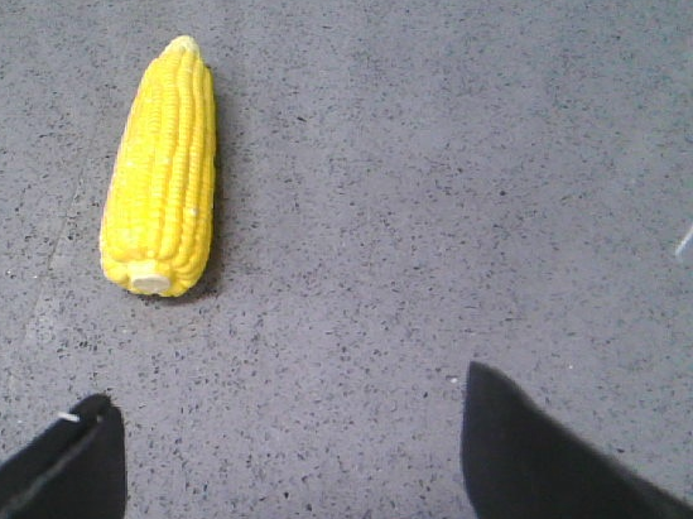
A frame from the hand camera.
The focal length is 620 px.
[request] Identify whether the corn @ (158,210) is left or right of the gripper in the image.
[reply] That's left.
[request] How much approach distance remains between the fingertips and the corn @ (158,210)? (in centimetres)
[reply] It's 17.4 cm.
